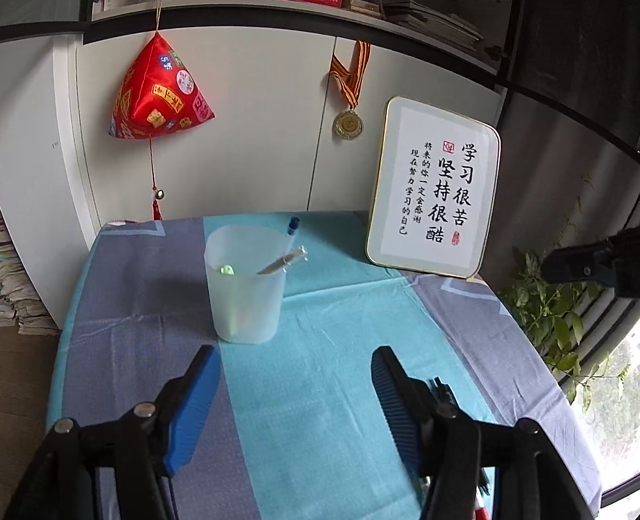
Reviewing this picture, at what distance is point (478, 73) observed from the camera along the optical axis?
62.2cm

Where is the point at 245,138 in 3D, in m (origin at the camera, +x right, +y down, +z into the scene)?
(-0.153, -0.256, 0.576)

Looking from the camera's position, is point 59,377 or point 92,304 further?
point 92,304

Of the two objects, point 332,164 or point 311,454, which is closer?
point 311,454

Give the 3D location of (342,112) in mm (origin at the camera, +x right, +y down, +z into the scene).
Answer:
(53, -324, 599)

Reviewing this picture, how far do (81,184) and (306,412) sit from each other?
25.72 inches

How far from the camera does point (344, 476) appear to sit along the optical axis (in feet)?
0.636

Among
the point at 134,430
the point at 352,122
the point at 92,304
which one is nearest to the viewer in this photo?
the point at 134,430

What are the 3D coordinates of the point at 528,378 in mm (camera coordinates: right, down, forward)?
(275, 148, 295)

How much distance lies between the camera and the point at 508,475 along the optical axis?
0.045 metres

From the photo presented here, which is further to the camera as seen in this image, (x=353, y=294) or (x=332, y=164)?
(x=332, y=164)

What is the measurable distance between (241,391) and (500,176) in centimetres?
94.9

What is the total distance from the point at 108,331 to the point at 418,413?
305mm

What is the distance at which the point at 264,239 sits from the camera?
27.3 centimetres

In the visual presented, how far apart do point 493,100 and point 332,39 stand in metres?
0.505

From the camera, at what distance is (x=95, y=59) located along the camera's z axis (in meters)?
0.347

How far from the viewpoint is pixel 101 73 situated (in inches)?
14.60

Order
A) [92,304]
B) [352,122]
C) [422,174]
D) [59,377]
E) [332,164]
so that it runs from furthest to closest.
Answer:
[332,164], [352,122], [422,174], [92,304], [59,377]

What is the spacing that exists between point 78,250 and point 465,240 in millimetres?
789

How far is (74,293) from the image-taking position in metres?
0.270

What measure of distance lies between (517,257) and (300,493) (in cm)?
68.8

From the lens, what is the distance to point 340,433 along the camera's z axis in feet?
0.738

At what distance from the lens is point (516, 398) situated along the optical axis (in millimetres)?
271
